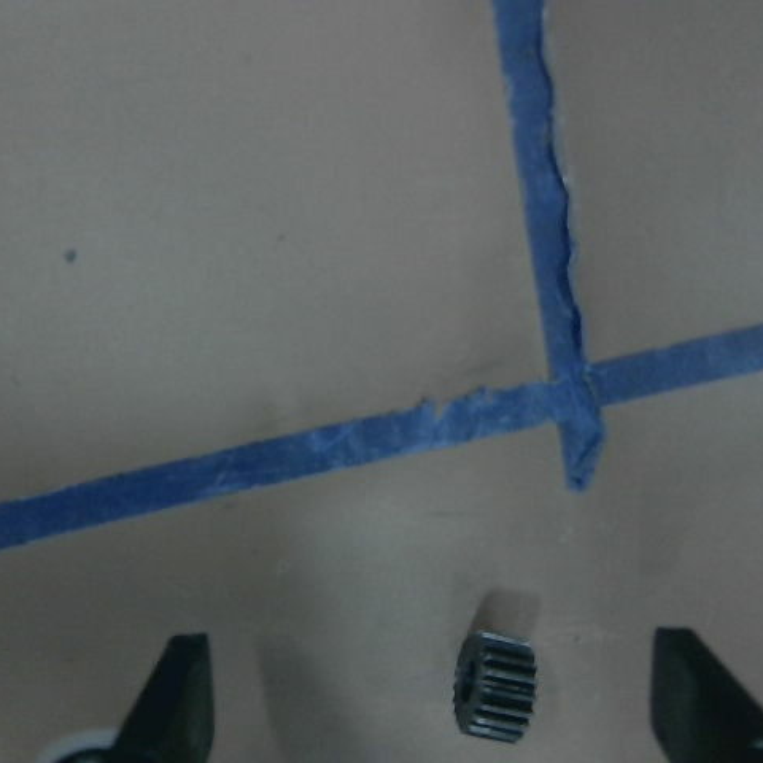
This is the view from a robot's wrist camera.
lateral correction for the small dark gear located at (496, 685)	1.5 cm right.
